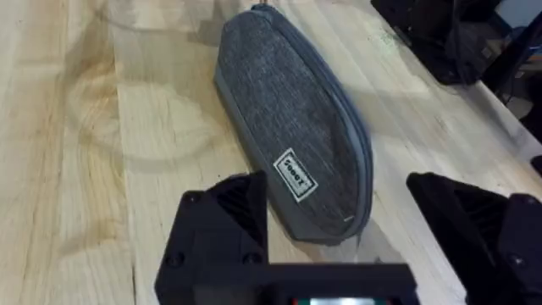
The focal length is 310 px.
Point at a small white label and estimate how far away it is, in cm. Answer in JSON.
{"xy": [295, 176], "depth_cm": 22.7}
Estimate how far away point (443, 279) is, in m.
0.25
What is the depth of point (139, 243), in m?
0.23
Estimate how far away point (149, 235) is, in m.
0.23
